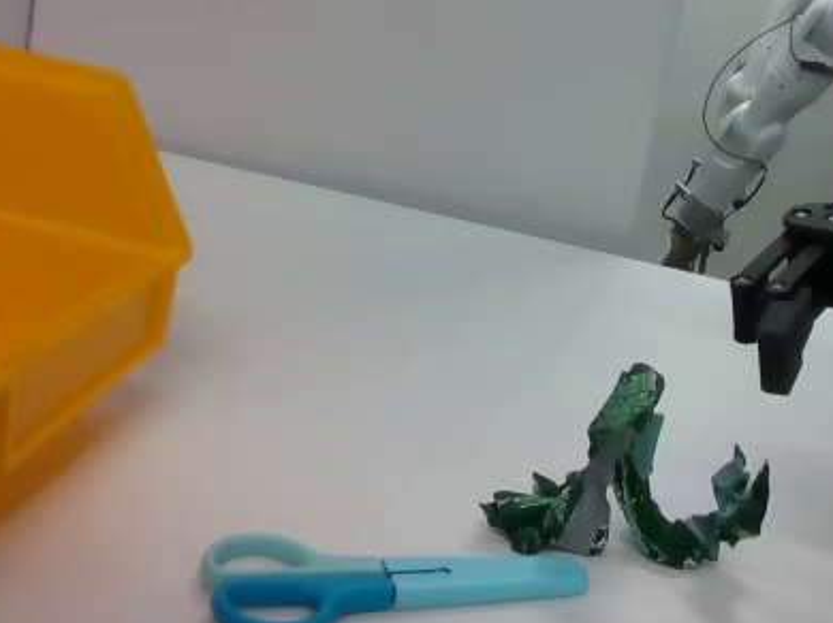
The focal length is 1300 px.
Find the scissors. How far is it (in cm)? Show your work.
Position in the image: (329, 583)
Edge pixels: (208, 588), (586, 588)
Size in the image = 586 − 208 = 378 px
Actual size ≈ 12.2 cm
Distance = focal length × actual size ÷ size in the image = 1300 × 12.2 ÷ 378 = 42.0 cm
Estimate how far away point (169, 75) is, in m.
0.84
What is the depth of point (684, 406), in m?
0.60
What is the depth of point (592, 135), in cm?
82.1
